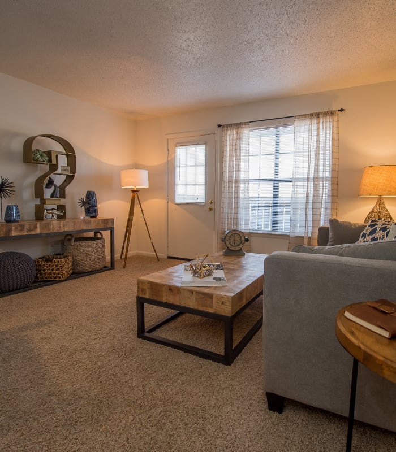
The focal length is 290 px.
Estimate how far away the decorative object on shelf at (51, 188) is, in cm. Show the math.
Edge pixels: (50, 176), (52, 198)
Actual size ≈ 29.9 cm
Apparent size = √((52 - 50)² + (198 - 176)²) = 22 px
Depth = focal length × actual size / apparent size = 290 × 29.9 / 22 = 394.1 cm
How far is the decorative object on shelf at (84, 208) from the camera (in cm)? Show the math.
Edge pixels: (82, 197), (86, 216)
Actual size ≈ 29.1 cm
Apparent size = √((86 - 82)² + (216 - 197)²) = 19 px
Depth = focal length × actual size / apparent size = 290 × 29.1 / 19 = 444.2 cm
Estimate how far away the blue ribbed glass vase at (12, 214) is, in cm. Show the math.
Edge pixels: (12, 204), (12, 222)
Actual size ≈ 20.4 cm
Apparent size = 222 - 204 = 18 px
Depth = focal length × actual size / apparent size = 290 × 20.4 / 18 = 328.7 cm
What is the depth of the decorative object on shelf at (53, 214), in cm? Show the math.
Edge pixels: (44, 212), (64, 212)
Actual size ≈ 26.6 cm
Apparent size = 64 - 44 = 20 px
Depth = focal length × actual size / apparent size = 290 × 26.6 / 20 = 385.7 cm
